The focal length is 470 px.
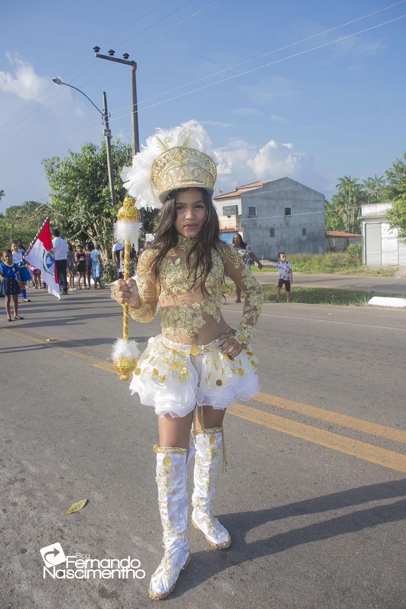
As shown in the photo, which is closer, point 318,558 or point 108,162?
point 318,558

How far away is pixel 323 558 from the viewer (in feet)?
7.84

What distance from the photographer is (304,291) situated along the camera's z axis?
1516 cm

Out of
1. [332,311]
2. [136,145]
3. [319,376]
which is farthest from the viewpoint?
[136,145]

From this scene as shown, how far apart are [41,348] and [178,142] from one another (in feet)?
19.3

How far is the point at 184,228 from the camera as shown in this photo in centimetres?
245

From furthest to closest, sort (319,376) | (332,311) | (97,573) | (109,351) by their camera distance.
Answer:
(332,311)
(109,351)
(319,376)
(97,573)

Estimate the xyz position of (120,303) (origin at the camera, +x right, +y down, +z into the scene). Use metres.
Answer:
(-0.43, -0.01, 2.45)

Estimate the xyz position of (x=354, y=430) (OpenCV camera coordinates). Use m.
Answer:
(1.24, 1.03, 3.86)

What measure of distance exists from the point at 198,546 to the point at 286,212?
48532mm

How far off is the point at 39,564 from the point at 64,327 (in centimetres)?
738

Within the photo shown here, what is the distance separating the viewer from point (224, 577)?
228 cm

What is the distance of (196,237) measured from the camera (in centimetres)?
251

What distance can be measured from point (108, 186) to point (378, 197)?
44.9 meters

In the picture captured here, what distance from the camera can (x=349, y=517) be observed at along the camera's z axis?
8.96ft

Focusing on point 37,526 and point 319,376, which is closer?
point 37,526

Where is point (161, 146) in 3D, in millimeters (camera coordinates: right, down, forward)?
(-222, -844, 2525)

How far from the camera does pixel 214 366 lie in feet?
7.97

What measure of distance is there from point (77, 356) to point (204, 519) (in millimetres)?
4746

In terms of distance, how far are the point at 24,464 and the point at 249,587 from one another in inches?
81.1

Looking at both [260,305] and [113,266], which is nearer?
[260,305]

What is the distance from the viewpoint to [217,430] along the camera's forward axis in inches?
101

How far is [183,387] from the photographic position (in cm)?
233
